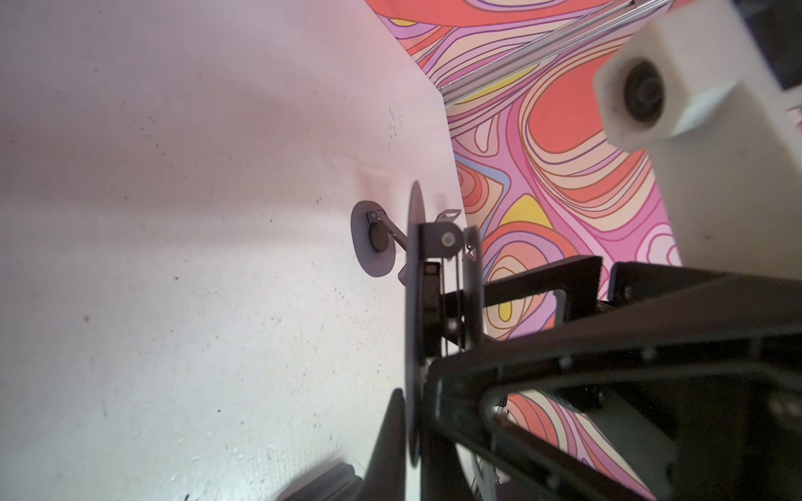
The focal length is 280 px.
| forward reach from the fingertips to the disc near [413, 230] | 2.2 cm. |
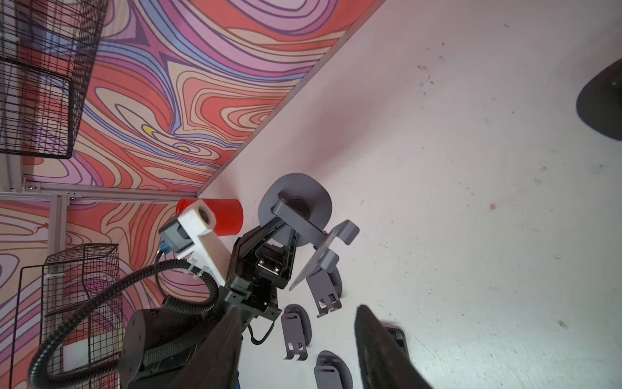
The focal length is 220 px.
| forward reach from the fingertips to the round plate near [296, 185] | 16.7 cm. |
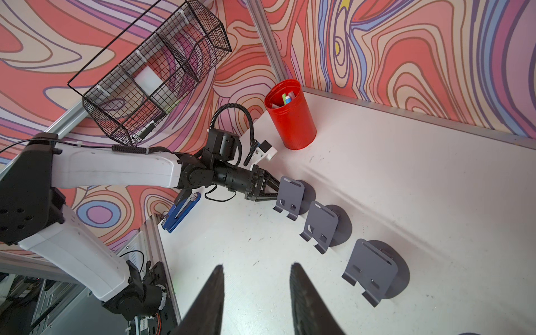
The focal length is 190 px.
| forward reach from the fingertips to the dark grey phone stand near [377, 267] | 12.6 cm. |
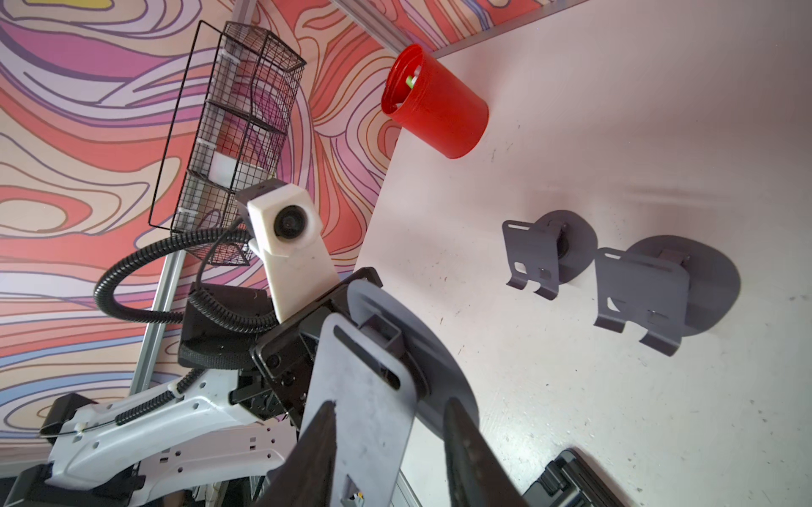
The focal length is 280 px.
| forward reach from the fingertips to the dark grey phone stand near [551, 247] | 20.5 cm. |
